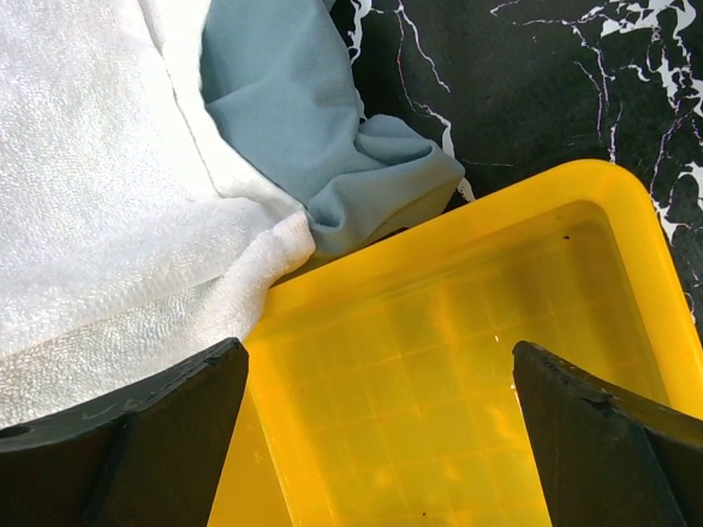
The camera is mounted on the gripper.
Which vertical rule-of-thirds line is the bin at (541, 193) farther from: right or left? left
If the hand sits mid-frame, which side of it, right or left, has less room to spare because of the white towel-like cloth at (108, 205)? left
